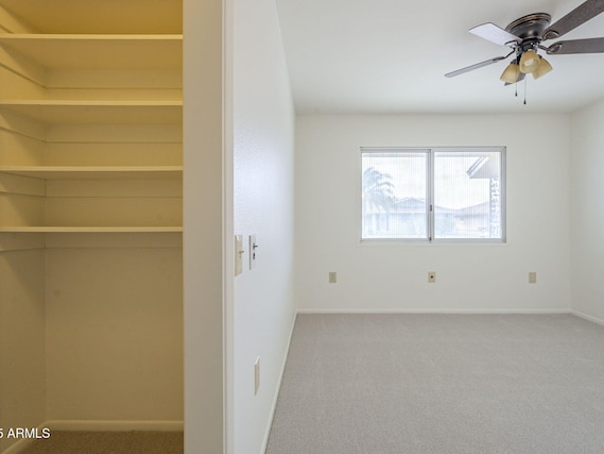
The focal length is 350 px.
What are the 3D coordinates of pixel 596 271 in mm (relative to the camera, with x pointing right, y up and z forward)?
(3185, -482, 3681)

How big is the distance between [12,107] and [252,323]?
142 centimetres

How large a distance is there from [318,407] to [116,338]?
1175 mm

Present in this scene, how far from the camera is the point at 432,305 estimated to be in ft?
13.5

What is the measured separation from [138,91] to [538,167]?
4.29 metres

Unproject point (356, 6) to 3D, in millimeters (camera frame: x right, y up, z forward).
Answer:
(327, 1320, 2090)

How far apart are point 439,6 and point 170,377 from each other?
8.58ft

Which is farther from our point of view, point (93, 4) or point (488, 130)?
point (488, 130)

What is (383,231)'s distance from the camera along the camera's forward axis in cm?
424

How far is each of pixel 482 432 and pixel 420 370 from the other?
726 mm

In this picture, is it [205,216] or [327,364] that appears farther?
[327,364]

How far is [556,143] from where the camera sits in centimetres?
406

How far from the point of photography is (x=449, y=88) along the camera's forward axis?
3.35m

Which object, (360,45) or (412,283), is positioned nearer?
(360,45)

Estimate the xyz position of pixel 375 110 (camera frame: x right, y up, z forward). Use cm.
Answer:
(85, 134, 400)

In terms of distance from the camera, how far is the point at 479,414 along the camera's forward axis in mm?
1918

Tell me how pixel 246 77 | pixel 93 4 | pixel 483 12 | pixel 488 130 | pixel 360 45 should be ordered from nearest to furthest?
pixel 246 77, pixel 93 4, pixel 483 12, pixel 360 45, pixel 488 130

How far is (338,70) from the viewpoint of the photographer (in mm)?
2966

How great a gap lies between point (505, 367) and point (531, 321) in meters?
1.54

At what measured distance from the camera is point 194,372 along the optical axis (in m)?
0.94

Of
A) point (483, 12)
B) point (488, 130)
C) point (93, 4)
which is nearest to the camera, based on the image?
point (93, 4)

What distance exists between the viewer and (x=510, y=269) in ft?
13.4

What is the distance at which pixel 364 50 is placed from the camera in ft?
8.57
